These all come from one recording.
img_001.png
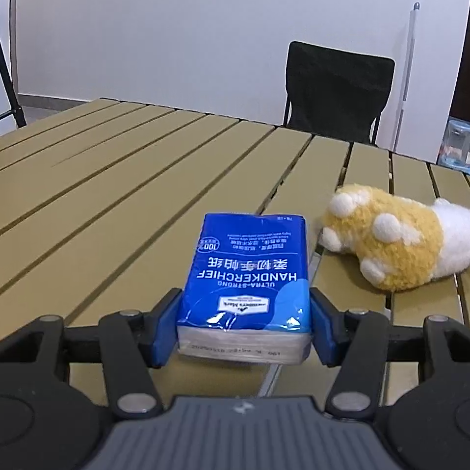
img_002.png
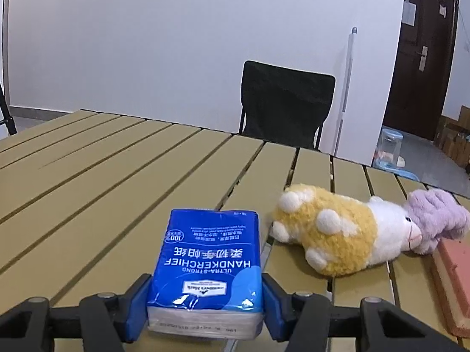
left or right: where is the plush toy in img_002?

right

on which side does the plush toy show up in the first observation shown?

right

